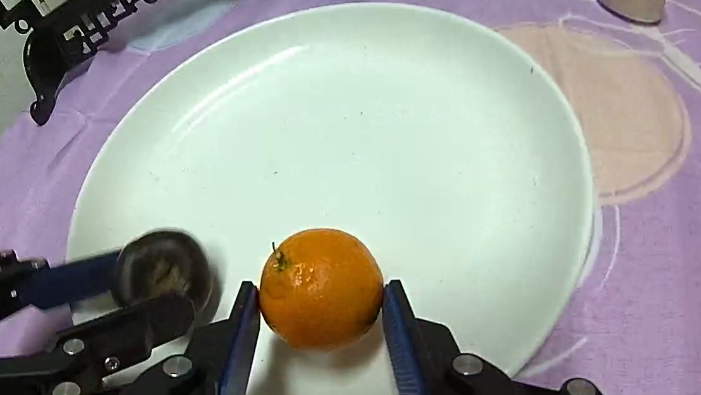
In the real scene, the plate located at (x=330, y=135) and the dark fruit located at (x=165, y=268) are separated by 11.2 cm, point to point.
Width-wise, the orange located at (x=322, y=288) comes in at 3.9 cm.
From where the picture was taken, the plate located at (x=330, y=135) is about 21.3 cm away.
